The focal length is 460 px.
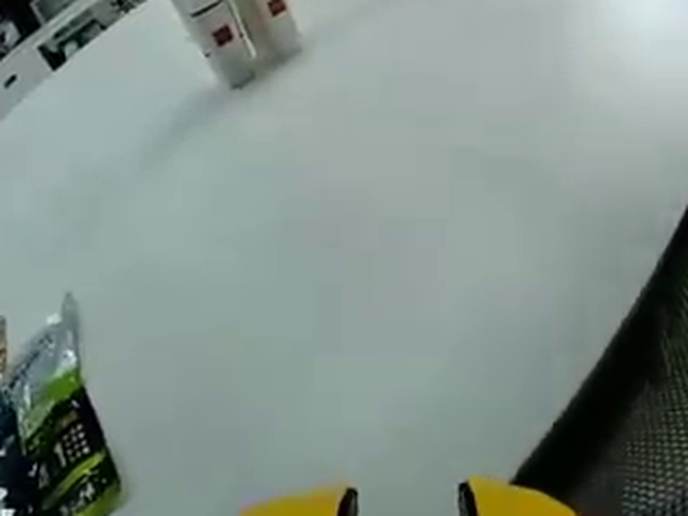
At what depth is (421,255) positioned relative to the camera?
20.2cm

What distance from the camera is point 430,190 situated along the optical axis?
0.225m

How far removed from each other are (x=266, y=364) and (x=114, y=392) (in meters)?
0.091

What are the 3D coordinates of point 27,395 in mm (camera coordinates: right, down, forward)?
(-204, 83, 231)

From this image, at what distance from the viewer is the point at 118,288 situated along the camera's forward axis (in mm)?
257

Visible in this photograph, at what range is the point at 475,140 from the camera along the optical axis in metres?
0.238

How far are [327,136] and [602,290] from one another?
7.34 inches

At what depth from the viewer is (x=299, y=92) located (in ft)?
1.077

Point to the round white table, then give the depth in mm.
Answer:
(401, 249), 207 mm

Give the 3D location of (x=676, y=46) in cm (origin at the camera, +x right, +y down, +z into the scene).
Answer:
(23.9, -16.2, 24.8)

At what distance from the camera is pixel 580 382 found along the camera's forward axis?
0.145m

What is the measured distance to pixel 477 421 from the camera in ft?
0.492

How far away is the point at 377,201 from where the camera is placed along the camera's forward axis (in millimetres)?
231

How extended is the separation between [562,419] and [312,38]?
1.233 feet

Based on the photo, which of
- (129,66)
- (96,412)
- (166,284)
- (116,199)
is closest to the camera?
(96,412)

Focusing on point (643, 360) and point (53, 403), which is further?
point (53, 403)

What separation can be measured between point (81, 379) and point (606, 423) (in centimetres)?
25.8

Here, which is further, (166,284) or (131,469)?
(166,284)
